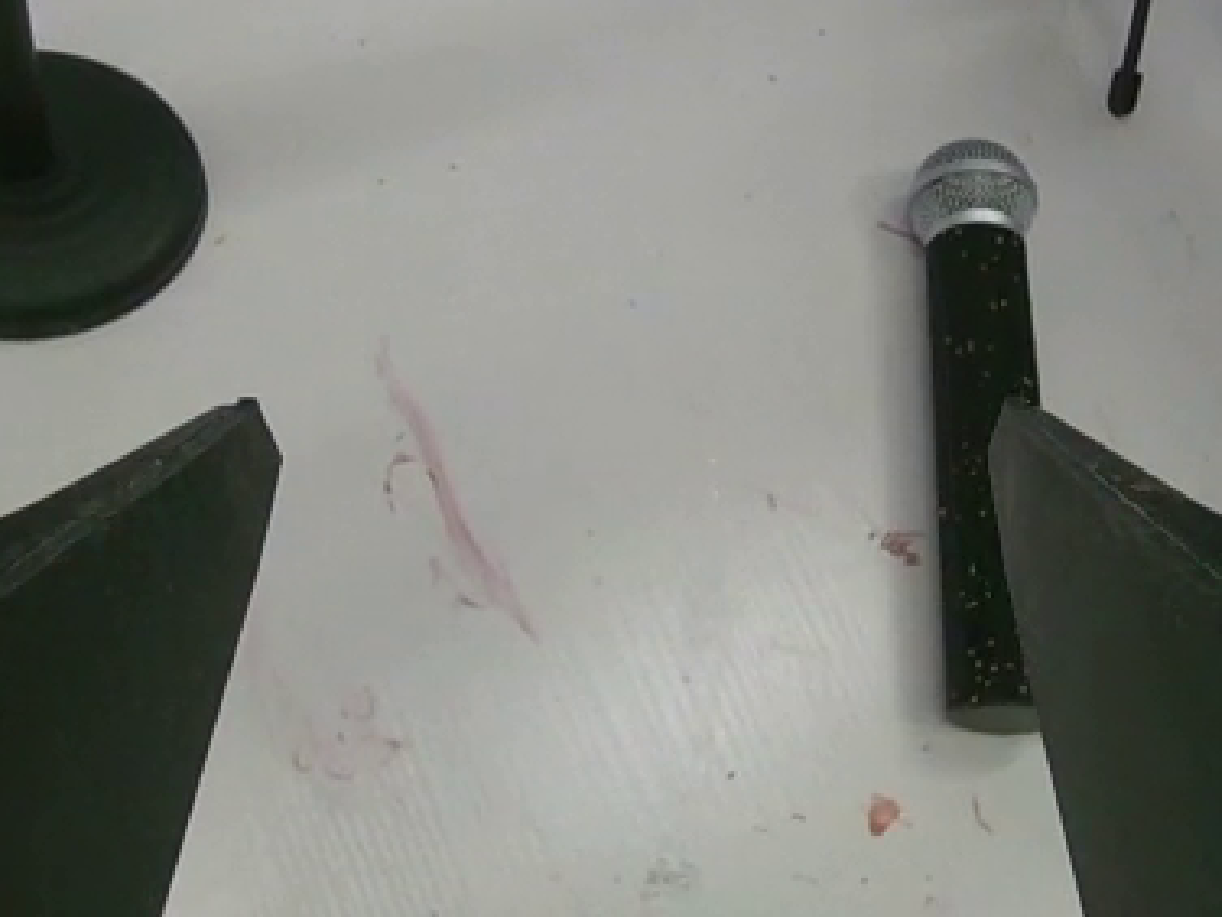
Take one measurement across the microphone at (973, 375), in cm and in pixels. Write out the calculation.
Real size ~ 22.2 cm
Edges: (970, 141), (980, 729)
Apparent size = sqrt((980 - 970)**2 + (729 - 141)**2) = 588 px
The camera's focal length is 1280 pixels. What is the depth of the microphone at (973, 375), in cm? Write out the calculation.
Depth = focal length * real size / apparent size = 1280 * 22.2 / 588 = 48.3 cm
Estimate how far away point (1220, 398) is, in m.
0.539
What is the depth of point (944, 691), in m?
0.427
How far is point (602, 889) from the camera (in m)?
0.362
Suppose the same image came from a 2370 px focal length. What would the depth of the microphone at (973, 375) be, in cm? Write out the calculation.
Depth = focal length * real size / apparent size = 2370 * 22.2 / 588 = 89.5 cm
